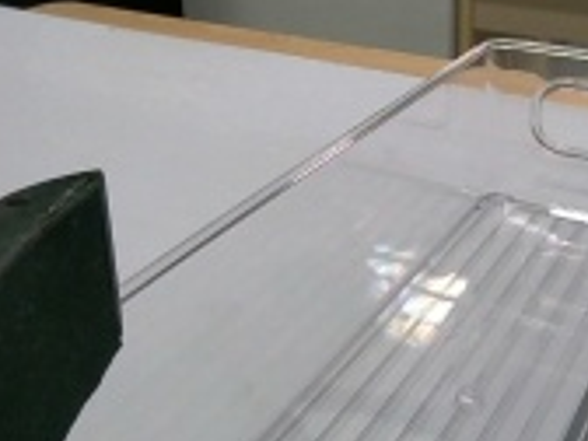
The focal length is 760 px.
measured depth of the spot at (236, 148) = 16 inches.
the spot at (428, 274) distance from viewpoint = 11 inches.
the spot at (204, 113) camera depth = 18 inches.
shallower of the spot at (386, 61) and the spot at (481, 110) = The spot at (481, 110).
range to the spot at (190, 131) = 17 inches.
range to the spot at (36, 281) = 3 inches.
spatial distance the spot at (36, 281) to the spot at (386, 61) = 20 inches.
